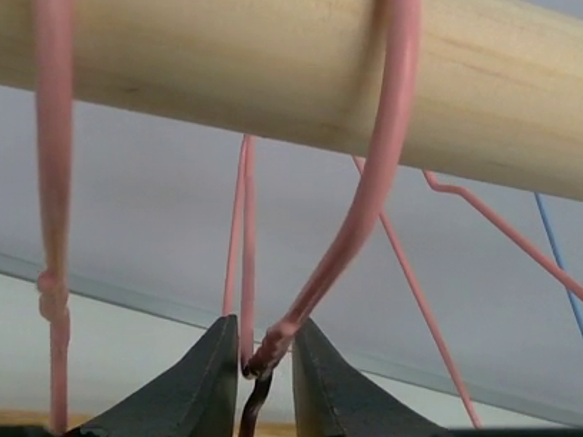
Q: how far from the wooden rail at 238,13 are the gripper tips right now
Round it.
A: 10 centimeters
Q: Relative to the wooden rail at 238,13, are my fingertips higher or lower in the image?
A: lower
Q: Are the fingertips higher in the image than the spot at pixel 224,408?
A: yes
